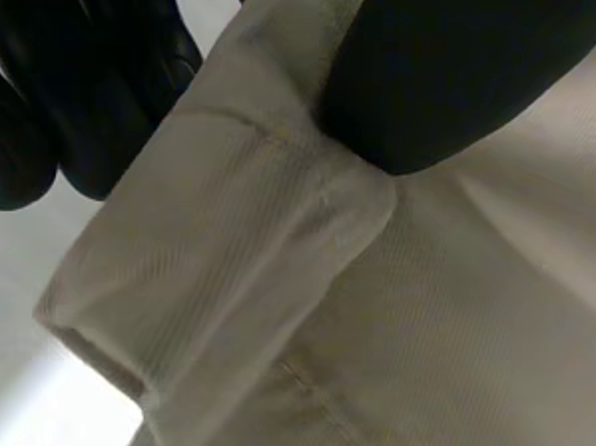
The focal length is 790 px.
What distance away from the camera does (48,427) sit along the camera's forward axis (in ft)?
1.873

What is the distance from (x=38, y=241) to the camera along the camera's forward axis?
62.7 cm

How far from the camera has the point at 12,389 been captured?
0.626m

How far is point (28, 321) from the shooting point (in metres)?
0.629

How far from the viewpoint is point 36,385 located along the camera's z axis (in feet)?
2.045
